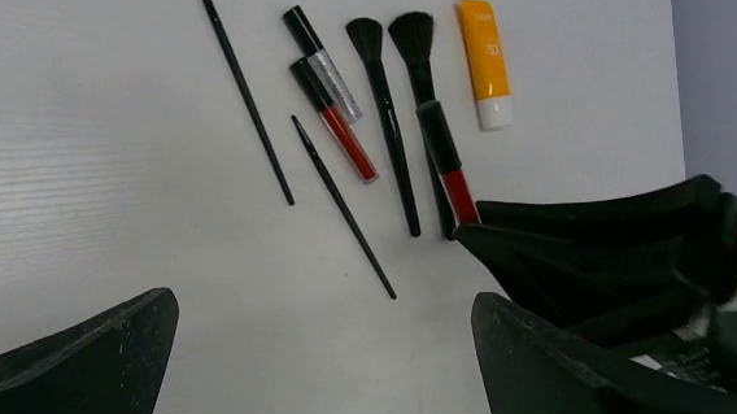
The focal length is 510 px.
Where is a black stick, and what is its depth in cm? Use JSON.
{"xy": [213, 16], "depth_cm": 32.3}
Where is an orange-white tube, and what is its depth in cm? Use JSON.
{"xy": [484, 51], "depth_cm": 44.6}
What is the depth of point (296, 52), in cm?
35.9
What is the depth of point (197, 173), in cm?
31.8
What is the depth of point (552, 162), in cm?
52.1
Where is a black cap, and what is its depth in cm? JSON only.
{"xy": [293, 18], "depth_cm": 34.8}
